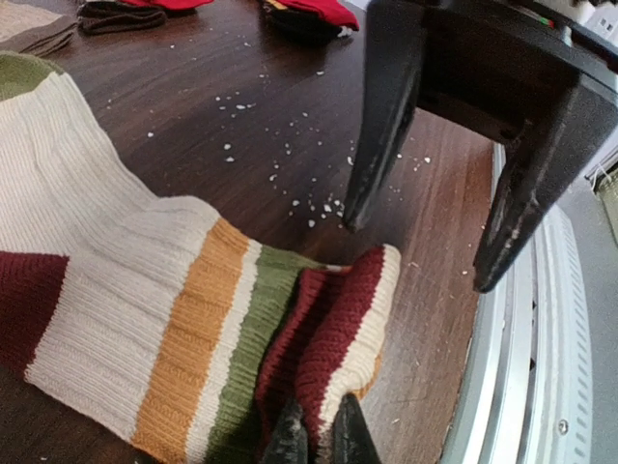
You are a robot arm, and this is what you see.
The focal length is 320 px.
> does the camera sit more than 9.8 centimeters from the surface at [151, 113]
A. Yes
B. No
A
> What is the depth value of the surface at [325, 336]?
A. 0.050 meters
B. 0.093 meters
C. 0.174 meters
B
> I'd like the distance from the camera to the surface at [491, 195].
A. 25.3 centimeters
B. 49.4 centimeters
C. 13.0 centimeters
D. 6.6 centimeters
A
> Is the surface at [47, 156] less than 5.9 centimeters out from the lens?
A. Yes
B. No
B
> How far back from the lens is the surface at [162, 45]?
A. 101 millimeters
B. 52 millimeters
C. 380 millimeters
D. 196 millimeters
D
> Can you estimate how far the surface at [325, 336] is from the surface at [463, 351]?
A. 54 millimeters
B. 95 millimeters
B
